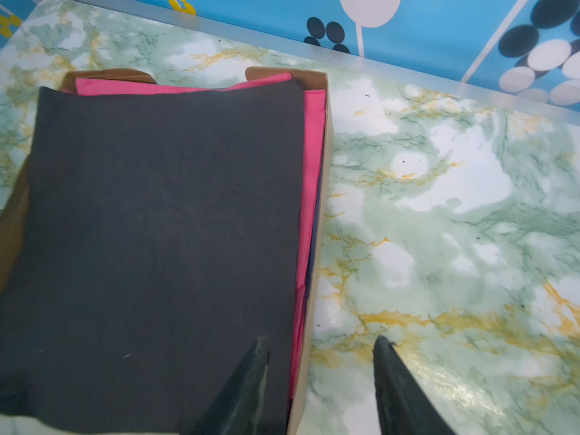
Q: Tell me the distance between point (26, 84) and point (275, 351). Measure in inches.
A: 15.4 in.
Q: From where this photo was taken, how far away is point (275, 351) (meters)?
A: 0.131 m.
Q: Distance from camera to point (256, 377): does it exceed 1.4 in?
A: Yes.
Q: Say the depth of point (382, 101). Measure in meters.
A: 0.209 m.
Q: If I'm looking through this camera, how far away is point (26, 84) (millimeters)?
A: 300 mm.
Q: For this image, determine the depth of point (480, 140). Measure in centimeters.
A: 18.2 cm.
